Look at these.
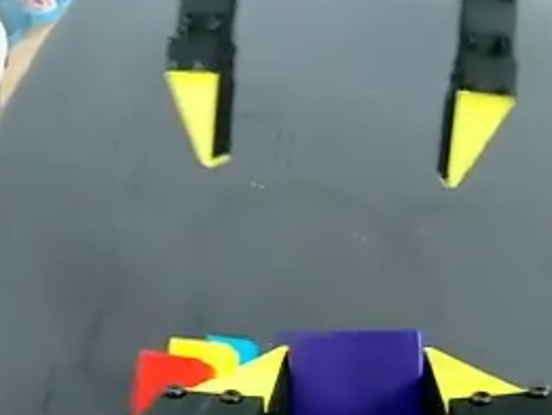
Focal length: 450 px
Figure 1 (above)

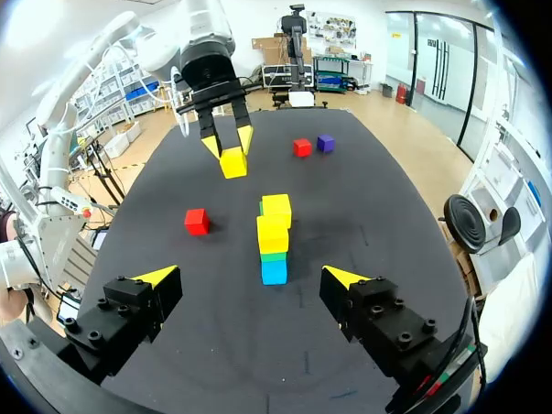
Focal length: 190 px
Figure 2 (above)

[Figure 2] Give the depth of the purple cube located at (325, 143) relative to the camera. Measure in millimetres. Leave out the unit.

425

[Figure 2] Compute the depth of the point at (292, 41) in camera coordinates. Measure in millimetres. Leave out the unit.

1705

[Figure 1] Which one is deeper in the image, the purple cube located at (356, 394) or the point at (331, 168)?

point at (331, 168)

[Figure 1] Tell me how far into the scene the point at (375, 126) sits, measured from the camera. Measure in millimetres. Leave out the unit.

383

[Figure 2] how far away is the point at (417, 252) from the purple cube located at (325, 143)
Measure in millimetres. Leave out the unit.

306

